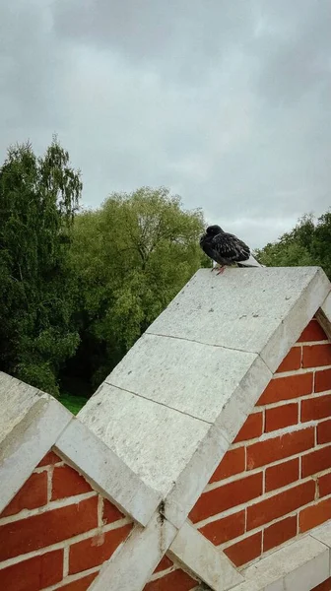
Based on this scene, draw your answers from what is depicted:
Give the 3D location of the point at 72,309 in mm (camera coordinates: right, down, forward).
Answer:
(-5338, 819, 26406)

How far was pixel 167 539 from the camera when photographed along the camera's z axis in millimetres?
1362

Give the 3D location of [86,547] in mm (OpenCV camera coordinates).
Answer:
(-215, 683, 1250)

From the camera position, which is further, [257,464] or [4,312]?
[4,312]

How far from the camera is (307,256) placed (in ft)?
124

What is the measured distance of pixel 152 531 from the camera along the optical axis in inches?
52.3

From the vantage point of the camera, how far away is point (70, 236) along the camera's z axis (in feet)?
90.4

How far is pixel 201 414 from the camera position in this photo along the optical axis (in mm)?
1481

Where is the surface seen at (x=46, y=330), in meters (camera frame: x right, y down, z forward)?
(-6.29, 1.85, 24.41)

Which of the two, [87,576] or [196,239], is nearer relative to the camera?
[87,576]

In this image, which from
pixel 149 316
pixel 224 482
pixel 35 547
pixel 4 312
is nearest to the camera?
pixel 35 547

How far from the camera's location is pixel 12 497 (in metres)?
1.07

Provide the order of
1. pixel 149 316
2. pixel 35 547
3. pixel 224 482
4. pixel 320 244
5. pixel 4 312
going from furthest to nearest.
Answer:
pixel 320 244 > pixel 149 316 > pixel 4 312 > pixel 224 482 > pixel 35 547

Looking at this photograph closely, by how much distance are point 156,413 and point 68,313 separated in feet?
78.8

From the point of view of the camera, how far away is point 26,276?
971 inches

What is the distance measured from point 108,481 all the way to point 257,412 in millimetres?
620

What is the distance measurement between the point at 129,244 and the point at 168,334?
27.5m

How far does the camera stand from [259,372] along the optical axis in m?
1.52

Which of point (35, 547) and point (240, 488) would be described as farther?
point (240, 488)

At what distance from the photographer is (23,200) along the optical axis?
78.2 feet

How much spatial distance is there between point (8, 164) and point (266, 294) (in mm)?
25835

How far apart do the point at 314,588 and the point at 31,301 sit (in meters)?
24.0

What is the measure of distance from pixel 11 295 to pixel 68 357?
5.41 m
